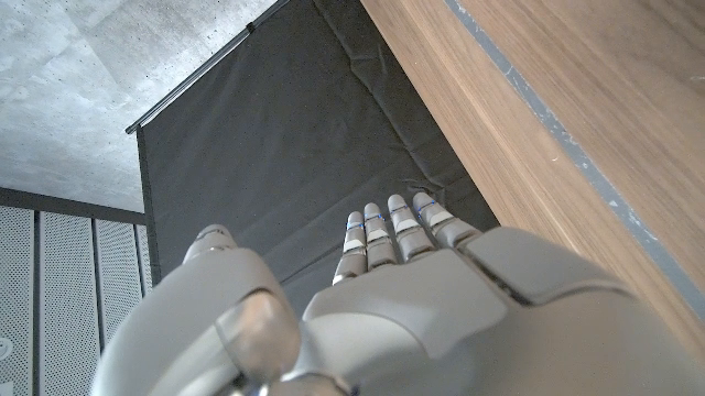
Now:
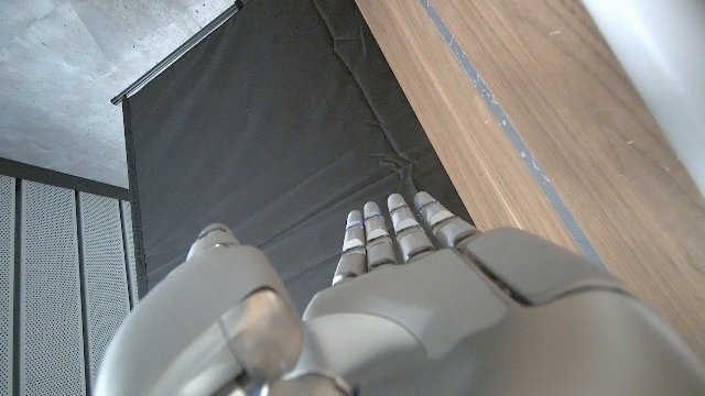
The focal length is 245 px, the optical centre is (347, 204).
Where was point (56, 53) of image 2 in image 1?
[72, 87]
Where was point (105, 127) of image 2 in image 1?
[119, 155]
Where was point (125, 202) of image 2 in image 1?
[140, 227]
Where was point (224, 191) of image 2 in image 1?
[243, 222]
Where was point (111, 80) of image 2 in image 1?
[125, 110]
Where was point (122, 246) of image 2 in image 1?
[138, 267]
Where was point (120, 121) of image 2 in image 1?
[134, 148]
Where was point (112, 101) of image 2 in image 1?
[127, 131]
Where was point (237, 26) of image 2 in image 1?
[250, 50]
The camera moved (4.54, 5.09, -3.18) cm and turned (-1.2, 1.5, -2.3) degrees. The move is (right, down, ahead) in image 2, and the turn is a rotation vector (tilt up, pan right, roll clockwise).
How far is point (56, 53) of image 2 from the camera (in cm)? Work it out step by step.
Match in image 1: (72, 87)
Lens distortion: small, but non-square pixels can throw off triangulation
Depth by eye ≈ 83.0 cm
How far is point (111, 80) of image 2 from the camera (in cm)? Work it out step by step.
Match in image 1: (125, 110)
Lens distortion: small, but non-square pixels can throw off triangulation
Depth by eye ≈ 96.5 cm
